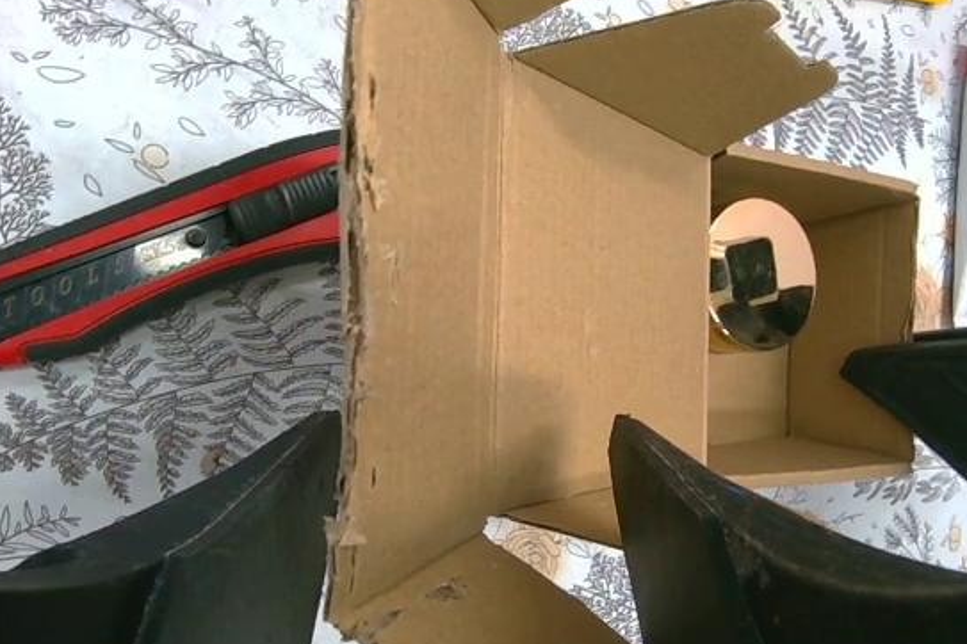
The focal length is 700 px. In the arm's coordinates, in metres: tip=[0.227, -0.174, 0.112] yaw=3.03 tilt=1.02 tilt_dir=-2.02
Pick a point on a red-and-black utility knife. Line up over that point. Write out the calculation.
Red-and-black utility knife: pixel (63, 290)
Going straight down, the gripper lands at: (476, 434)
Gap right in the picture ≈ -0.082 m
Gap up in the picture ≈ 0.036 m
Picture right, in the arm's axes = (cos(yaw), sin(yaw)) = (cos(3.03), sin(3.03)) = (-0.994, 0.111)
Picture up, in the arm's axes = (-sin(yaw), cos(yaw)) = (-0.111, -0.994)
Move = gap right × picture right + gap up × picture up = -0.082 × (-0.994, 0.111) + 0.036 × (-0.111, -0.994) = (0.078, -0.045) m
New position = tip + move = (0.227, -0.174) + (0.078, -0.045) = (0.305, -0.219) m
Distance to move = √(0.078² + (-0.045)²) = 0.090 m
Already lined up (within 0.02 m)? 0.090 ≥ 0.02, so no
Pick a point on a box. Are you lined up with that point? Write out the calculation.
Box: pixel (535, 193)
Going straight down, the gripper lands at: (476, 434)
Gap right in the picture ≈ 0.014 m
Gap up in the picture ≈ 0.054 m
Picture right, in the arm's axes = (cos(yaw), sin(yaw)) = (cos(3.03), sin(3.03)) = (-0.994, 0.111)
Picture up, in the arm's axes = (-sin(yaw), cos(yaw)) = (-0.111, -0.994)
Move = gap right × picture right + gap up × picture up = 0.014 × (-0.994, 0.111) + 0.054 × (-0.111, -0.994) = (-0.020, -0.052) m
New position = tip + move = (0.227, -0.174) + (-0.020, -0.052) = (0.207, -0.226) m
Distance to move = √((-0.020)² + (-0.052)²) = 0.056 m
Lined up (within 0.02 m)? 0.056 ≥ 0.02, so no
